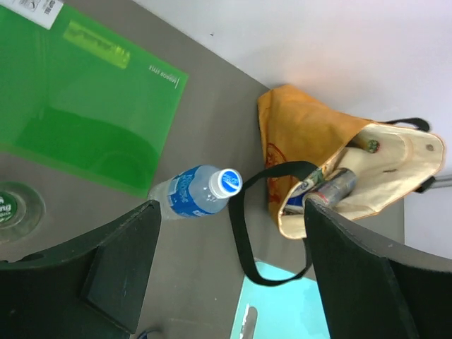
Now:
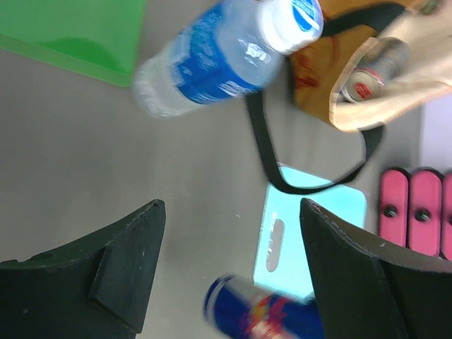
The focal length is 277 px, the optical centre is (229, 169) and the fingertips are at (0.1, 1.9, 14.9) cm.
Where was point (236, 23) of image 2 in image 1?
[200, 182]
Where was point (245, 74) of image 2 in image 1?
[205, 207]
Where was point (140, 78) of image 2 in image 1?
[153, 195]
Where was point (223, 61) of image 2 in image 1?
[192, 200]
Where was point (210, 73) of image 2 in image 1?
[186, 205]
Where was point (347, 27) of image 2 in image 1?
[283, 174]
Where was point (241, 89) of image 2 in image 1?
[204, 214]
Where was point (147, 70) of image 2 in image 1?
[157, 192]
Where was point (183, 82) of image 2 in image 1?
[174, 205]
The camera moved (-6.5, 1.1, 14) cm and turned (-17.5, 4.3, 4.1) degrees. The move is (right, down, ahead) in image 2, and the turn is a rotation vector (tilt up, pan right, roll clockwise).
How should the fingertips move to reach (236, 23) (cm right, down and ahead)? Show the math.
Match in image 1: (200, 182)
Lens distortion: small
With the camera's turn undone = (200, 182) rotated by (17.5, -4.3, -4.1) degrees = (175, 98)
Parallax in y = 98 - 23 = 75 px
Pixels from centre = 98 - 169 = -71 px
Depth = (focal length × move down - pixels from centre × move ahead) / parallax = (277 × 1.1 - (-71) × 14) / 75 = (304.7 - (-994)) / 75 = 1298.7 / 75 = 17.3 cm
Right of the camera = (x - centre x) × depth / focal length = (236 - 229) × 17.3 / 277 = 0.4 cm
Down from the camera = (y - centre y) × depth / focal length = (23 - 169) × 17.3 / 277 = -9.1 cm
From the fingertips = (right, down, depth) - fingertips = (0.4, -9.1, 17.3) - (0.1, 1.9, 14.9) = (0.3, -11.0, 2.4) cm
Would closing now pinch that exact spot? no
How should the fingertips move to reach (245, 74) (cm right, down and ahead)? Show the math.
Match in image 1: (205, 207)
Lens distortion: small
With the camera's turn undone = (205, 207) rotated by (17.5, -4.3, -4.1) degrees = (183, 124)
Parallax in x = 183 - 245 = -62 px
Pixels from centre = 183 - 229 = -46 px
Depth = (focal length × move right - pixels from centre × move ahead) / parallax = (277 × (-6.5) - (-46) × 14) / (-62) = (-1800.5 - (-644)) / (-62) = -1156.5 / (-62) = 18.7 cm
Right of the camera = (x - centre x) × depth / focal length = (245 - 229) × 18.7 / 277 = 1.1 cm
Down from the camera = (y - centre y) × depth / focal length = (74 - 169) × 18.7 / 277 = -6.4 cm
From the fingertips = (right, down, depth) - fingertips = (1.1, -6.4, 18.7) - (0.1, 1.9, 14.9) = (1.0, -8.3, 3.8) cm
Would closing now pinch that exact spot? no
